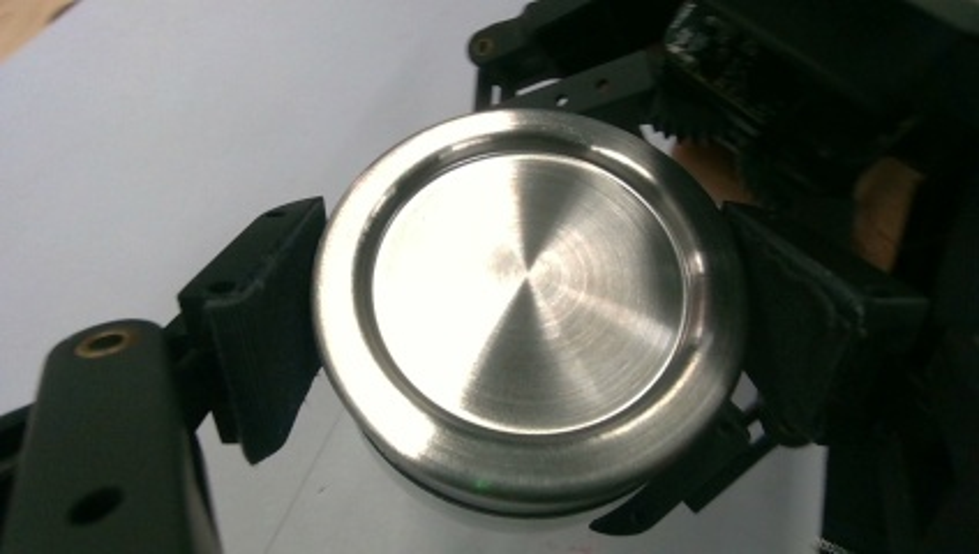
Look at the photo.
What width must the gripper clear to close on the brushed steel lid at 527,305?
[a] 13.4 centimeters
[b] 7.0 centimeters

b

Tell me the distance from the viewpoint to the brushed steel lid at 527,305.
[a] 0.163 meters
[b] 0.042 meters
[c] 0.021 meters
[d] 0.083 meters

d

